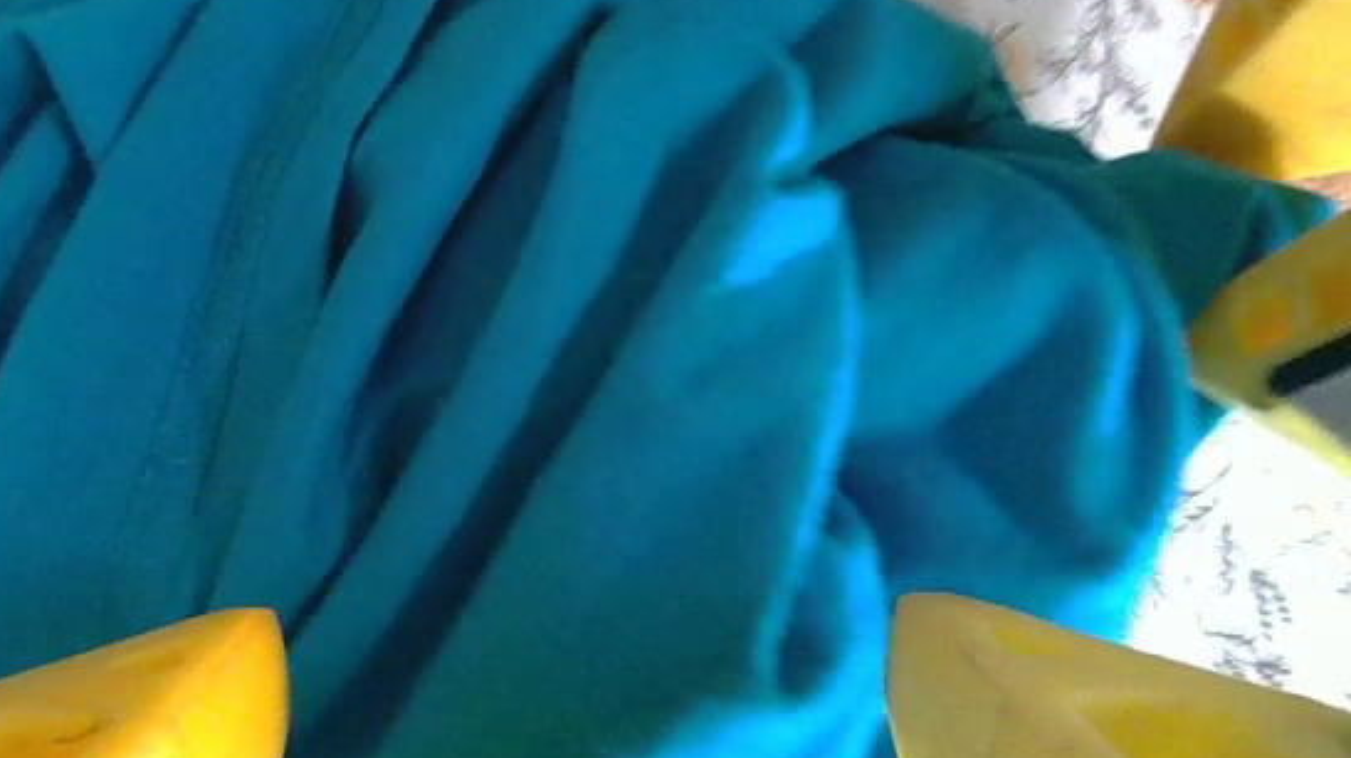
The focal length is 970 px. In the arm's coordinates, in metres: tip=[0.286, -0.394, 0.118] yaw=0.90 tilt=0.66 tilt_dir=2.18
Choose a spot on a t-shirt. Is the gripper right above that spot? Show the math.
T-shirt: at (512, 324)
Spot straight below the gripper: (581, 646)
Offset right in the picture ≈ -0.005 m
Offset up in the picture ≈ 0.034 m
Picture right, in the arm's axes = (cos(yaw), sin(yaw)) = (cos(0.90), sin(0.90)) = (0.622, 0.783)
Picture up, in the arm's axes = (-sin(yaw), cos(yaw)) = (-0.783, 0.622)
Move = offset right × picture right + offset up × picture up = -0.005 × (0.622, 0.783) + 0.034 × (-0.783, 0.622) = (-0.030, 0.017) m
Target = tip + move = (0.286, -0.394) + (-0.030, 0.017) = (0.256, -0.377) m
Distance to move = √((-0.030)² + 0.017²) = 0.034 m
Lined up (within 0.02 m)? 0.034 ≥ 0.02, so no
